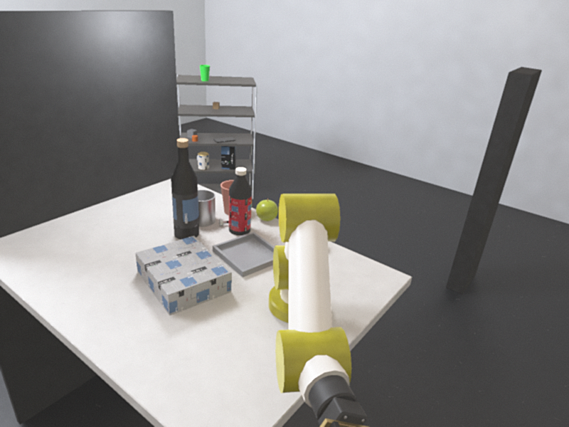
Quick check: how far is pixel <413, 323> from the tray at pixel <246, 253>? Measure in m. The distance is about 1.2 m.
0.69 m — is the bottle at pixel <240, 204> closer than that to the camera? no
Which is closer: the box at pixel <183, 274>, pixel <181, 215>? That's the box at pixel <183, 274>.
